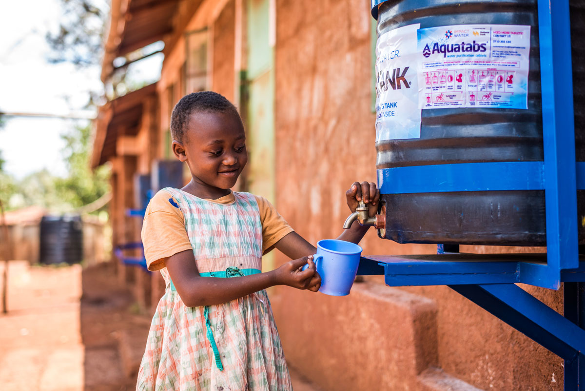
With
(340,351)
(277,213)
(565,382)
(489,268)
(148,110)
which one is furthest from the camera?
(148,110)

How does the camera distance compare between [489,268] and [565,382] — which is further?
[565,382]

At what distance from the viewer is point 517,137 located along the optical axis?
129 cm

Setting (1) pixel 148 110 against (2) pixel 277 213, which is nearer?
(2) pixel 277 213

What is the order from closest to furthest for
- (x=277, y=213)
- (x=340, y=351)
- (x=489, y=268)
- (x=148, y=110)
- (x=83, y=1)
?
(x=489, y=268) → (x=277, y=213) → (x=340, y=351) → (x=148, y=110) → (x=83, y=1)

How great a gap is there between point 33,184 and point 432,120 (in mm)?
63688

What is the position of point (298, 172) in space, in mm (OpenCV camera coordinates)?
(44, -179, 4148)

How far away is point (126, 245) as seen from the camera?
732 cm

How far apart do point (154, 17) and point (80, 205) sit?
92.9 ft

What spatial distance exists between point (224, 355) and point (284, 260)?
280 cm

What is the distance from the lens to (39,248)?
71.1 feet

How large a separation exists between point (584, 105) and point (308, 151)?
2671 mm

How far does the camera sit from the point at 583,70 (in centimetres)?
136

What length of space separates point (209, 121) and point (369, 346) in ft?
5.98

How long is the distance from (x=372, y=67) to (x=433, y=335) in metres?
1.50

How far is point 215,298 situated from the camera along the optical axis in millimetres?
1513

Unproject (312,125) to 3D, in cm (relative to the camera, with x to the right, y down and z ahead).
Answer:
(14, -51, 388)

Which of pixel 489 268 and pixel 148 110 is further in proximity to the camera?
pixel 148 110

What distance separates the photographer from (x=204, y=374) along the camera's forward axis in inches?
63.8

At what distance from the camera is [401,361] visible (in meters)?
2.64

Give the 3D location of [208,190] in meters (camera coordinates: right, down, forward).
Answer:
(-0.28, -0.02, 1.75)

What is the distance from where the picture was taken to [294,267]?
4.51ft

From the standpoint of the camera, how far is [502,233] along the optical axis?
1.28 metres
